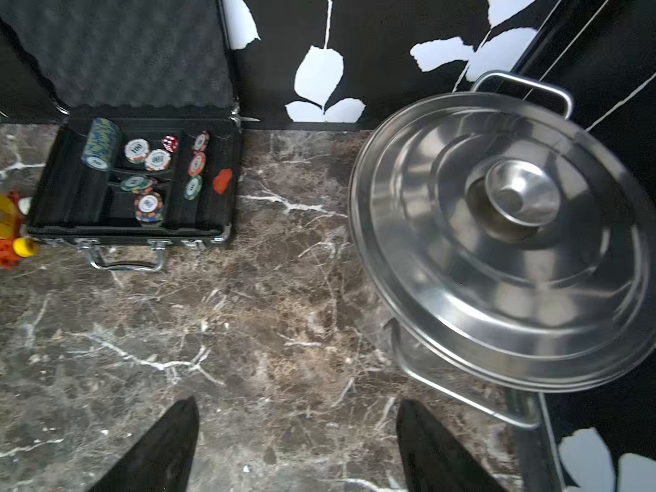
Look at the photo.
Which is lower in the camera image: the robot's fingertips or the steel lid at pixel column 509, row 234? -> In the camera image, the robot's fingertips appear lower than the steel lid at pixel column 509, row 234.
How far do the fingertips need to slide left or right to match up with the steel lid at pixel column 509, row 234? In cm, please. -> Probably 17 centimeters to the right.
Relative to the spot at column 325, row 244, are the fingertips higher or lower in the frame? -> In the frame, the fingertips appear lower than the spot at column 325, row 244.
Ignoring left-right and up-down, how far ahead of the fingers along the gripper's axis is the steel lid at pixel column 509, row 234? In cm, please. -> About 14 centimeters along the axis.
